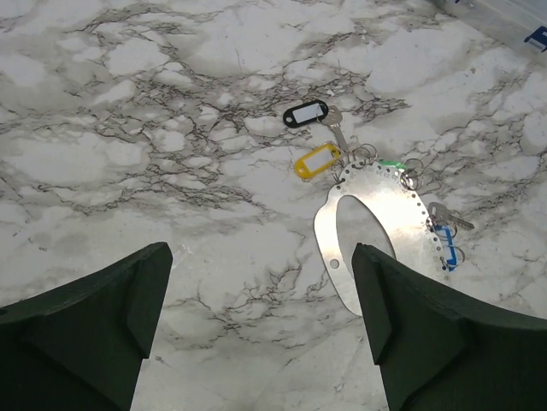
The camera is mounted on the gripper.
Q1. To get the black oval key seen at (310,111) sliding toward the silver key seen at (441,214), which side of it do I hit, left or right, camera view?
A) left
B) right
A1. A

Q2. In a swap of the black oval key seen at (310,111) and the silver key seen at (441,214), is the silver key seen at (441,214)'s trip across the image toward the right or left?
A) left
B) right
A2. A

Q3. Cutting away the image from the bottom up, is the silver key seen at (441,214) gone before the black oval key seen at (310,111)?
A) no
B) yes
A3. B

